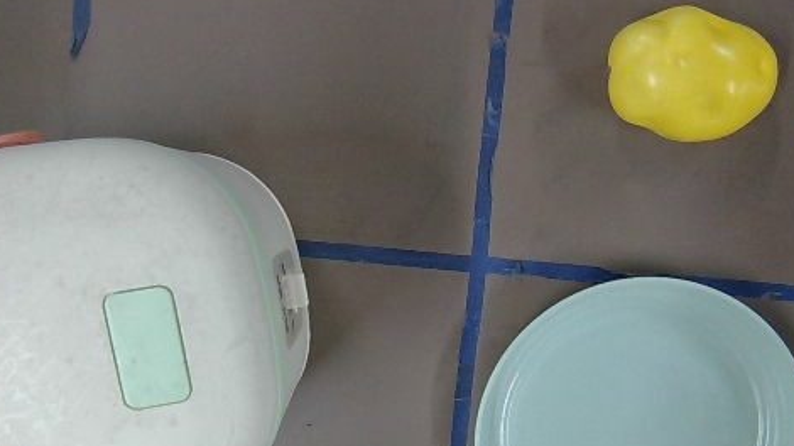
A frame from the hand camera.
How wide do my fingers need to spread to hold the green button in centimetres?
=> 2.5 cm
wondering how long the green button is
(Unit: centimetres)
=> 4.4 cm
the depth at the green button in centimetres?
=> 28.8 cm
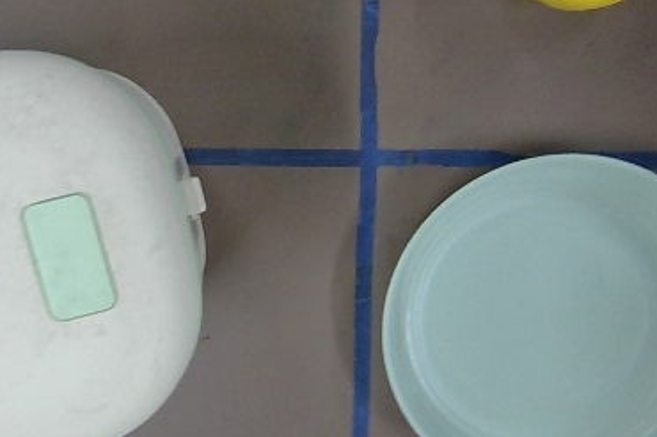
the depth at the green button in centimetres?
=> 29.8 cm
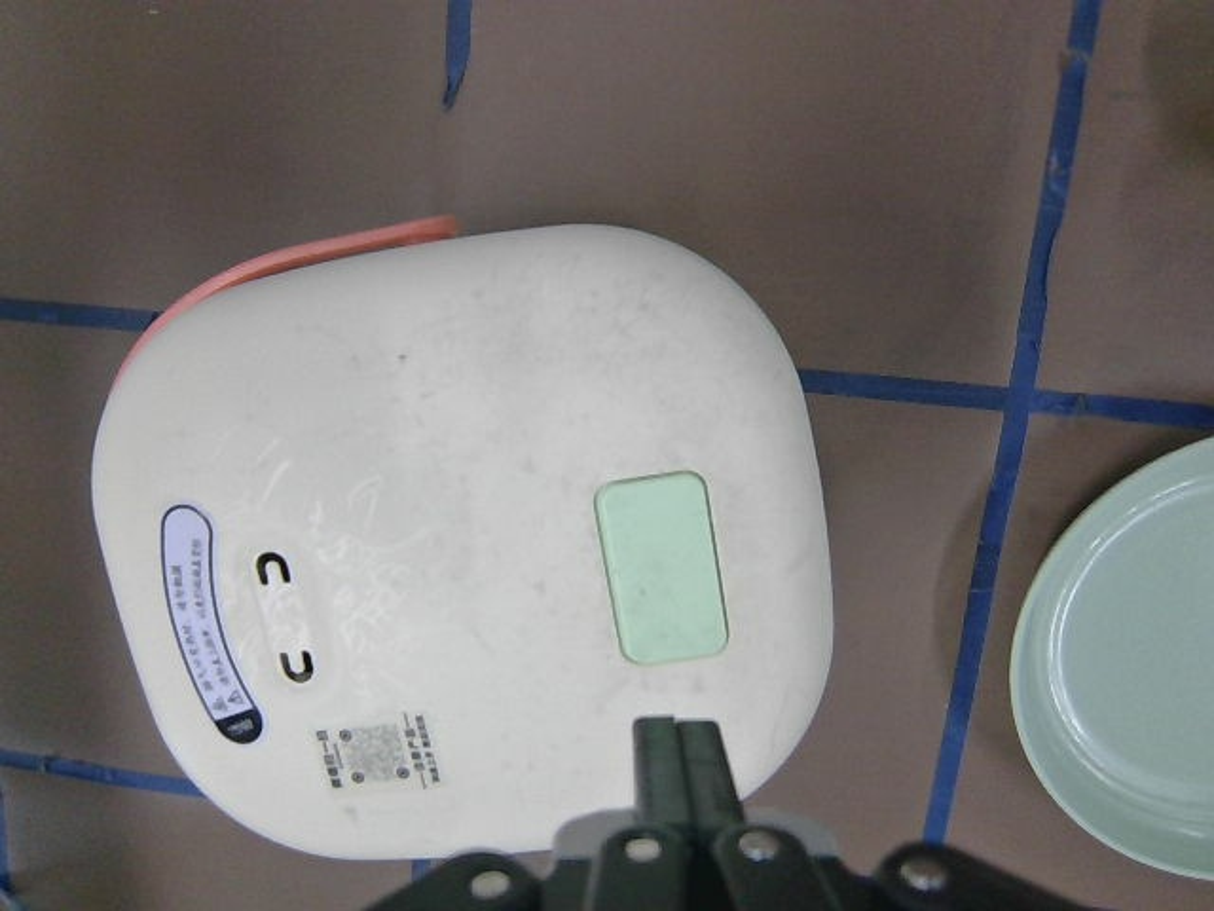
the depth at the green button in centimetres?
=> 19.8 cm
